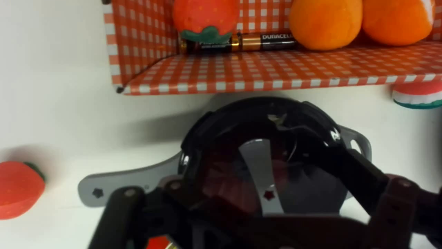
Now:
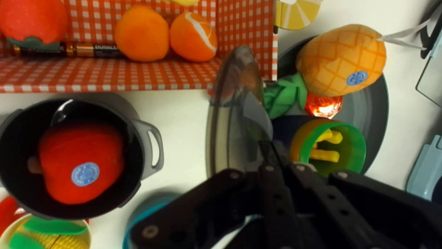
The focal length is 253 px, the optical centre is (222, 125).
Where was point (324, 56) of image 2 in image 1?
out of view
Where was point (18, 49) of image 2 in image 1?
[184, 46]
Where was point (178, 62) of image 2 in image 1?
[369, 48]
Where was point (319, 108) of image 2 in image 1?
out of view
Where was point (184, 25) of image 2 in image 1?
out of view
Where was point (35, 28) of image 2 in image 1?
[216, 14]
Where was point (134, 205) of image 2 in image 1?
hidden
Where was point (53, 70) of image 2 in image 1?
[233, 65]
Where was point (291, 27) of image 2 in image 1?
out of view
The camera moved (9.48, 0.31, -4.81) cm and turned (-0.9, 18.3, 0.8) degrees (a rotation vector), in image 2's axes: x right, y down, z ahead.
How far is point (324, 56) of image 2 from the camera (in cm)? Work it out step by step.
Match in image 1: out of view, so can't triangulate
Depth: about 29.4 cm
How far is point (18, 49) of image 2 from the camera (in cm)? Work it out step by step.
Match in image 1: (184, 46)
Lens distortion: small
Without the rotation = (184, 46) rotated by (0.9, -18.3, -0.8) degrees = (92, 34)
Parallax in x = 92 - 18 = 74 px
Pixels from centre = 92 - 222 = -130 px
Depth = (focal length * move right - pixels from centre * move ahead) / parallax = (253 * 9.48 - (-130) * (-4.81)) / 74 = (2398.44 - 625.3) / 74 = 1773.14 / 74 = 24.0 cm
